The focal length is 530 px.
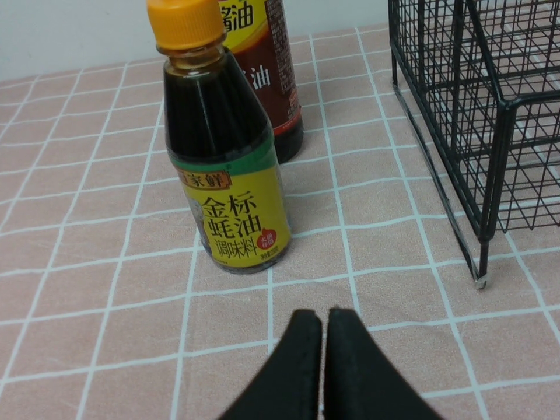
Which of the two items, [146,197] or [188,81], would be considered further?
[146,197]

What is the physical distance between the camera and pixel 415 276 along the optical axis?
0.303 meters

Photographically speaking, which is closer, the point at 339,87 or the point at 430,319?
the point at 430,319

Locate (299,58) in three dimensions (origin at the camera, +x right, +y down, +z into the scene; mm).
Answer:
(20, -152, 529)

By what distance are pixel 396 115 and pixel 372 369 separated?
14.44 inches

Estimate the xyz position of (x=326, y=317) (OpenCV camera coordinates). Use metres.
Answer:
(0.025, 0.058, 0.283)

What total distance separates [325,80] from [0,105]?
32.3 cm

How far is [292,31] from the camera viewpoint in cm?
56.2

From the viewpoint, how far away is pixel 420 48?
36.5 cm

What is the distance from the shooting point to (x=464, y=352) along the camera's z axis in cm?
26.2

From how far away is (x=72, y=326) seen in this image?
0.315 metres

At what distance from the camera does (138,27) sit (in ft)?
1.821

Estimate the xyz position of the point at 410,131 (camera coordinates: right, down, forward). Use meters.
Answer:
(0.102, -0.062, 0.409)

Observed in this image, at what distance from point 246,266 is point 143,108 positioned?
0.246m

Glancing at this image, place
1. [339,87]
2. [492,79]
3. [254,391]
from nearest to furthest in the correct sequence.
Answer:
[254,391]
[492,79]
[339,87]

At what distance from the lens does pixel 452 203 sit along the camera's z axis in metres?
0.341

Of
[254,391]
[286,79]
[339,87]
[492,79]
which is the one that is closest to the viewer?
[254,391]

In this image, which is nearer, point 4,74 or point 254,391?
point 254,391

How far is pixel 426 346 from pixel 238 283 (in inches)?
4.59

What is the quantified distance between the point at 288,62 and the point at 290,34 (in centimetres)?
21.7

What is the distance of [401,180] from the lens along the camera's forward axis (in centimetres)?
36.8

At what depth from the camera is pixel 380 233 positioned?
33.3cm

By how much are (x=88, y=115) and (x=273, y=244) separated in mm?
278
